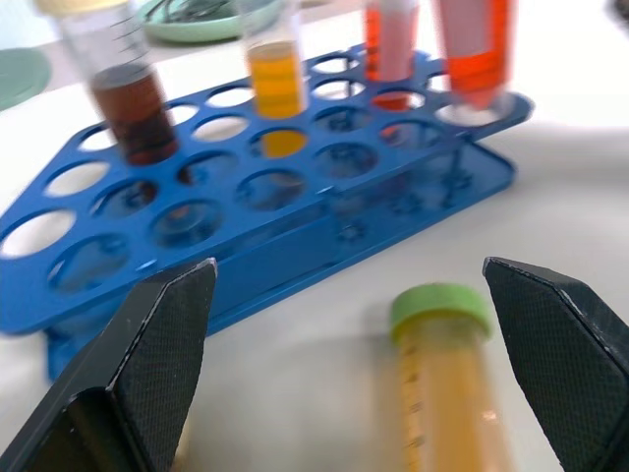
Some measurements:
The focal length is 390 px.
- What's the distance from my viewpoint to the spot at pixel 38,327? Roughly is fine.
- ~12 centimetres
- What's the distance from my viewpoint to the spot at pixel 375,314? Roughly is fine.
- ~16 centimetres
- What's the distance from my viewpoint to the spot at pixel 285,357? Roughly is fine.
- ~15 centimetres
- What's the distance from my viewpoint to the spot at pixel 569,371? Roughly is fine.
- ~7 centimetres
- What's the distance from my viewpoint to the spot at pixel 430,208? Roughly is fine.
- ~20 centimetres
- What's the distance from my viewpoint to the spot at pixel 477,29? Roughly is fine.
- ~15 centimetres
